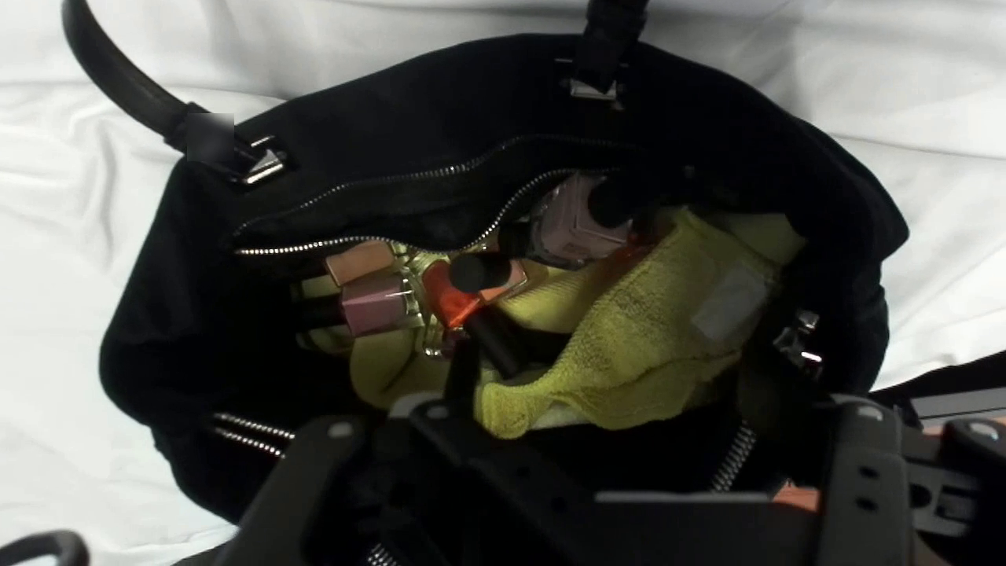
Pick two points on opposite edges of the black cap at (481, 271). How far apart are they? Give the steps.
True span ≈ 2.9 cm
Endpoints: (450, 276), (511, 267)
Span in the image = √((511 − 450)² + (276 − 267)²) = 62 px
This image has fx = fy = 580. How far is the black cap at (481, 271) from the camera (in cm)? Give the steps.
Depth = focal length × true span ÷ span in the image = 580 × 2.9 ÷ 62 = 27.1 cm
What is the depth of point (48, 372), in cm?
41.0
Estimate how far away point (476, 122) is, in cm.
20.3
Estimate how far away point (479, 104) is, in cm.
19.9
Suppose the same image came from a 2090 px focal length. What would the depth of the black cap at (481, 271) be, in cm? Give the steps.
Depth = focal length × true span ÷ span in the image = 2090 × 2.9 ÷ 62 = 97.8 cm
